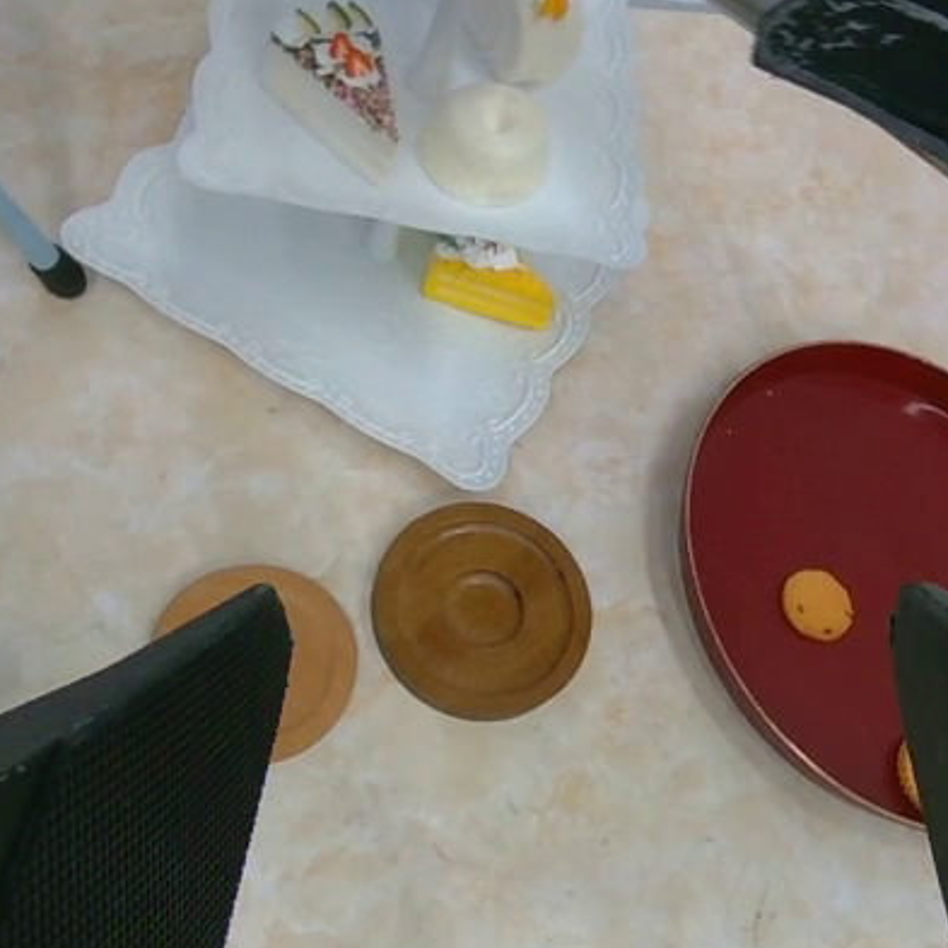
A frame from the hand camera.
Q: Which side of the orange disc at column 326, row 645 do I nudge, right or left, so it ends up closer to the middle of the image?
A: Left.
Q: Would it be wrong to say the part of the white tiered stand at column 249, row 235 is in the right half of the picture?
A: Yes.
